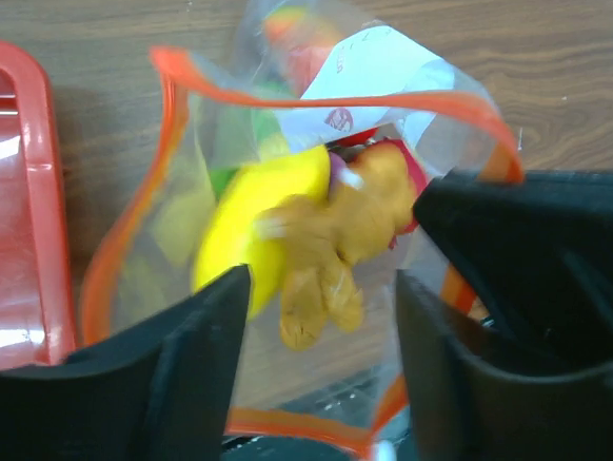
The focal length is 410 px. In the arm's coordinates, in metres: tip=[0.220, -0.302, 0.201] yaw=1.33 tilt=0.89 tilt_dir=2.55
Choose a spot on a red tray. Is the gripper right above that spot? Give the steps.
Red tray: pixel (38, 221)
Going straight down, the gripper lands at: (235, 237)
Error right in the image: about -0.110 m
Error up in the image: about 0.017 m
Image right, in the arm's axes = (cos(yaw), sin(yaw)) = (cos(1.33), sin(1.33)) = (0.238, 0.971)
Image up, in the arm's axes = (-sin(yaw), cos(yaw)) = (-0.971, 0.238)
Move = error right * image right + error up * image up = -0.110 * (0.238, 0.971) + 0.017 * (-0.971, 0.238) = (-0.043, -0.103) m
New position = tip + move = (0.220, -0.302) + (-0.043, -0.103) = (0.177, -0.405) m
Length of the move = sqrt((-0.043)^2 + (-0.103)^2) = 0.112 m
Lined up (within 0.02 m)? 0.112 >= 0.02, so no
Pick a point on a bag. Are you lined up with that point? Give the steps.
Bag: pixel (333, 386)
Going straight down, the gripper lands at: (235, 237)
Error right in the image: about 0.086 m
Error up in the image: about -0.134 m
Image right, in the arm's axes = (cos(yaw), sin(yaw)) = (cos(1.33), sin(1.33)) = (0.238, 0.971)
Image up, in the arm's axes = (-sin(yaw), cos(yaw)) = (-0.971, 0.238)
Move = error right * image right + error up * image up = 0.086 * (0.238, 0.971) + (-0.134) * (-0.971, 0.238) = (0.151, 0.052) m
New position = tip + move = (0.220, -0.302) + (0.151, 0.052) = (0.371, -0.250) m
Length of the move = sqrt(0.151^2 + 0.052^2) = 0.160 m
Lined up (within 0.02 m)? 0.160 >= 0.02, so no
